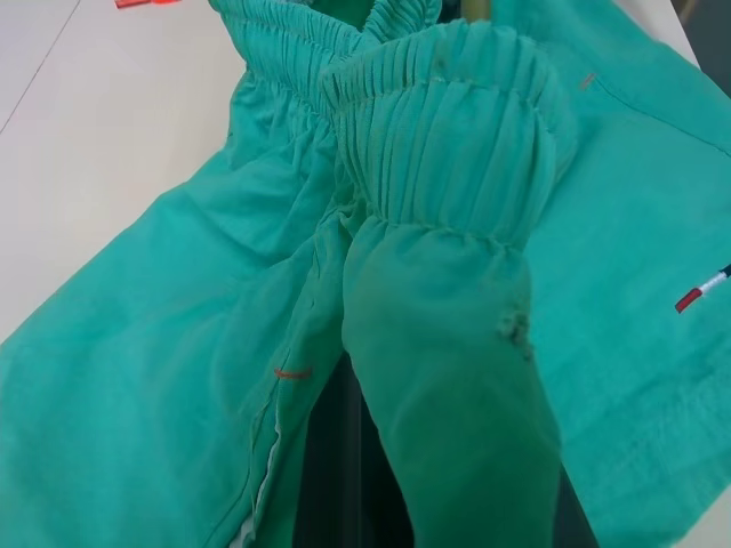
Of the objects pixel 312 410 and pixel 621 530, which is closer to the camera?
pixel 312 410

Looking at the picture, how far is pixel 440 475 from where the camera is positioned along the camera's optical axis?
0.065 m

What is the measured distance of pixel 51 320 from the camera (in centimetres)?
14.0

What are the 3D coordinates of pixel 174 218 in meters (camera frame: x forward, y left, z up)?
(0.154, 0.066, 0.020)

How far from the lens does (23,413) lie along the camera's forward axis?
13.0cm

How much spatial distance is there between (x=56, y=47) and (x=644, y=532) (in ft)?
1.247

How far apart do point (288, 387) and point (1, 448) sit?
4.18 inches

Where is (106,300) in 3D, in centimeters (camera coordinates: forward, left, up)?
(14.2, 8.2, -0.8)

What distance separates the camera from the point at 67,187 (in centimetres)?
22.2

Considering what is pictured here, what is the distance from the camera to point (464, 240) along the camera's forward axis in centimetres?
6.3

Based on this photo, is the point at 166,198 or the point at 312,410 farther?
the point at 166,198

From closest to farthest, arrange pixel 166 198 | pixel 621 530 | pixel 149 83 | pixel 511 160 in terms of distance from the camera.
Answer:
1. pixel 511 160
2. pixel 621 530
3. pixel 166 198
4. pixel 149 83

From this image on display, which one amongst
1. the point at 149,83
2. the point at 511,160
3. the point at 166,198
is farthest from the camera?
the point at 149,83

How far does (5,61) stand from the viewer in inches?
10.85

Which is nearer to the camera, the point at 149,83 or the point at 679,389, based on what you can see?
the point at 679,389

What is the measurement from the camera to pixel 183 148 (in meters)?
0.225

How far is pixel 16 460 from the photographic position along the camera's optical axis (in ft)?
0.413

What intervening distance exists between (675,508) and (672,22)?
9.07 inches

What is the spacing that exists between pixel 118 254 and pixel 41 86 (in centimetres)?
18.4

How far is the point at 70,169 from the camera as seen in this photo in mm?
228

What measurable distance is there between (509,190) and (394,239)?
1.8 centimetres

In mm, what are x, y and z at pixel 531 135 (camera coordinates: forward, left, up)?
(62, -23, 20)
